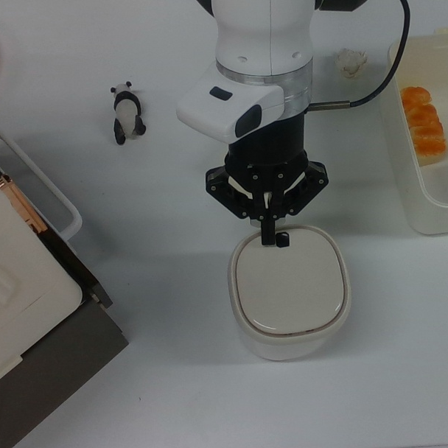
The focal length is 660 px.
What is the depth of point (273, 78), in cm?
55.5
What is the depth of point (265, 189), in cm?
67.3
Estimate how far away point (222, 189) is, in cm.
66.9
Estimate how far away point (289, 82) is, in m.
0.564
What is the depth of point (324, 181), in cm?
67.2
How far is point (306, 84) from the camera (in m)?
0.583
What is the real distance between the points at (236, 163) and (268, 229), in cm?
10.3
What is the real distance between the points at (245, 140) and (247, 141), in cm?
0.3
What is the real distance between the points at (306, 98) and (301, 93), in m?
0.012
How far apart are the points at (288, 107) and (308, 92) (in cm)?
2.8
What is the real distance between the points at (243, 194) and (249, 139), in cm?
10.9
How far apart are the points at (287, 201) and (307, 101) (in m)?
0.138
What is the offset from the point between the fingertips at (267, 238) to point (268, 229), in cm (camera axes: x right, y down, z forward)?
0.1, -1.1, -1.4
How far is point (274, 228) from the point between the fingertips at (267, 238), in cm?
2.8
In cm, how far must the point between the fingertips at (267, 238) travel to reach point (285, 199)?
5.7
